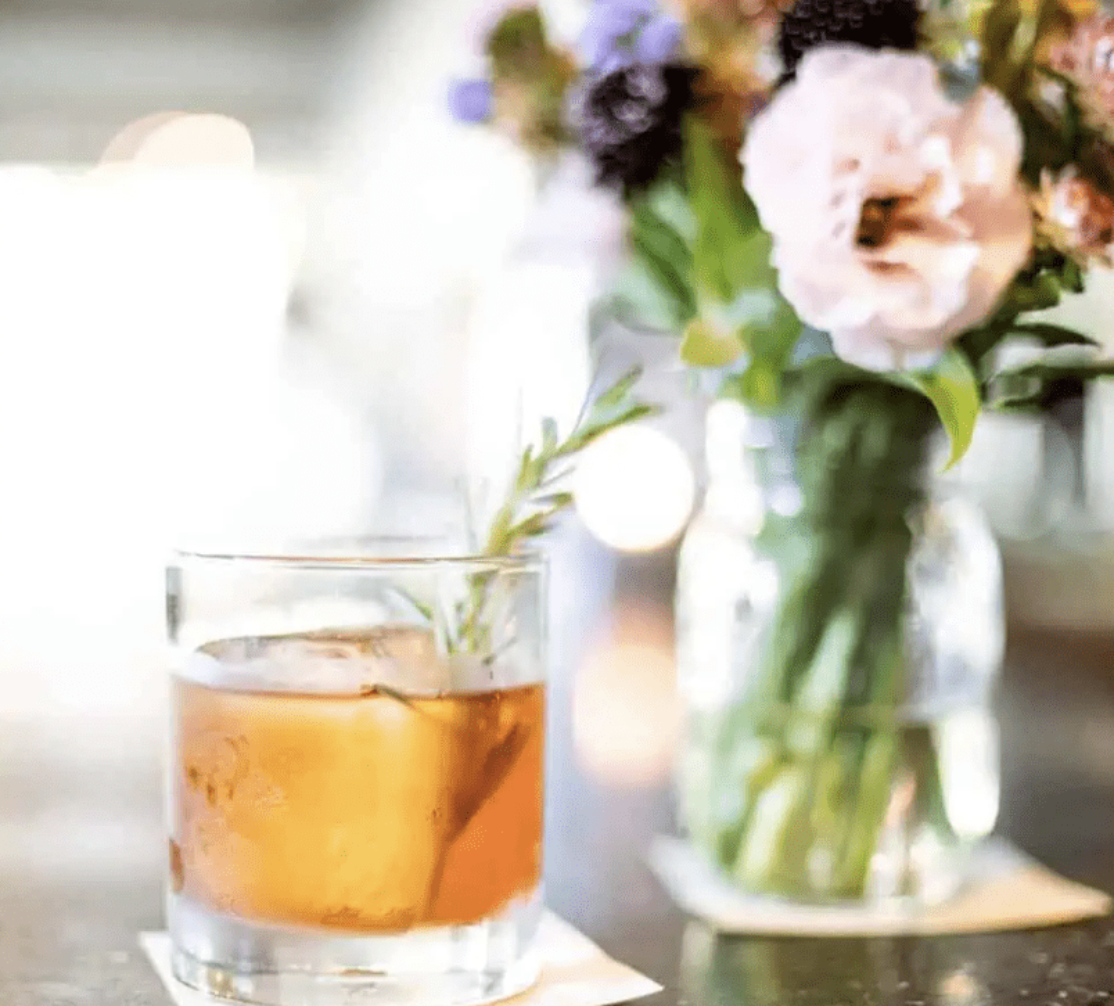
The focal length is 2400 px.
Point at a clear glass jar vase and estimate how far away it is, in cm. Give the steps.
Pixel: (834, 672)
Endpoints: (776, 423), (863, 901)
Size in pixels = sqrt((863 - 776)^2 + (901 - 423)^2) = 486 px
Physical size: about 12.6 cm
Distance from the camera = focal length * physical size / size in pixels = 2400 * 12.6 / 486 = 62.2 cm
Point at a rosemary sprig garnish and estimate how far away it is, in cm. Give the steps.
Pixel: (539, 498)
Endpoints: (448, 647), (636, 367)
Size in pixels = sqrt((636 - 448)^2 + (647 - 367)^2) = 337 px
Physical size: about 7.6 cm
Distance from the camera = focal length * physical size / size in pixels = 2400 * 7.6 / 337 = 54.1 cm
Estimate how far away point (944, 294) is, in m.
0.552
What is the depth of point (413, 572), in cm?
51.4
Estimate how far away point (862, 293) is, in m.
0.552
